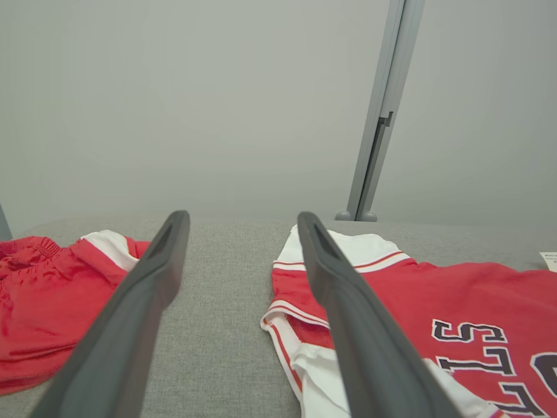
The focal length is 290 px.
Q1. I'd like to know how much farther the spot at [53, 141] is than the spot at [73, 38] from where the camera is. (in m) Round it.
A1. By about 0.10m.

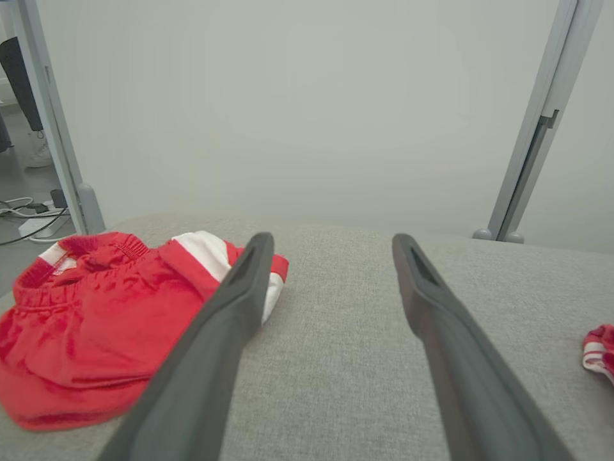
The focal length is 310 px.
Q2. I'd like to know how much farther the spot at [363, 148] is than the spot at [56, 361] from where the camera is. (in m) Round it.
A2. By about 0.43m.

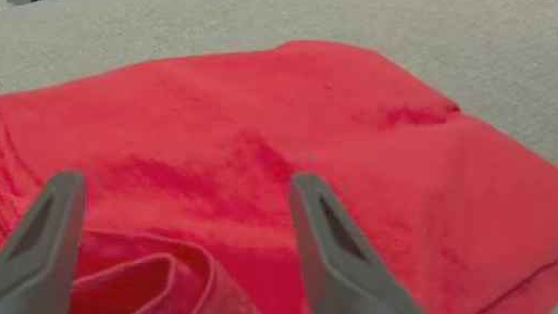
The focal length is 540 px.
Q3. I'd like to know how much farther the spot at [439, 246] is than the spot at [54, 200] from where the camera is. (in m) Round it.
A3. By about 0.09m.

